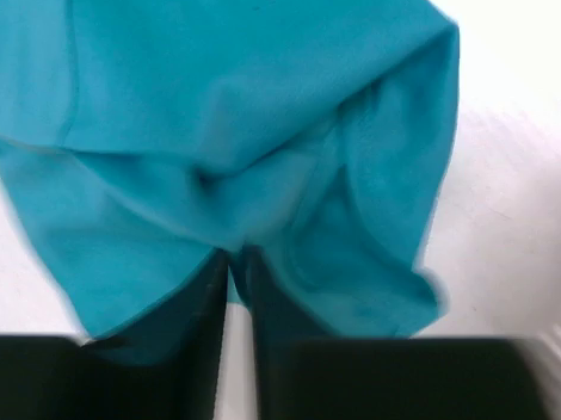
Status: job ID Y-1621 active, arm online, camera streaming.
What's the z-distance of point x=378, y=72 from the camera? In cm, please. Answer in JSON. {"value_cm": 20.3}
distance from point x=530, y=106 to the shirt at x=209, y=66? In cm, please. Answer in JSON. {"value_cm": 14.6}
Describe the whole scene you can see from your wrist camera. A crumpled piece of teal fabric, possibly a garment, lies on a pale, whitish surface. Two dark gripper fingers reach in from the bottom of the view and meet at the cloth. The image is somewhat blurry, and there is a soft shadow on the right side.
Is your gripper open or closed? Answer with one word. Closed
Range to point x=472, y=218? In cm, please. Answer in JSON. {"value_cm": 22.7}
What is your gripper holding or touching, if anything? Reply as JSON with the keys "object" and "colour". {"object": "fabric", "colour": "teal"}
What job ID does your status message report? The status message reports job ID Y-1621.
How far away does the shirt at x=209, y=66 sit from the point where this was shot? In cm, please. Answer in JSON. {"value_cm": 21.3}
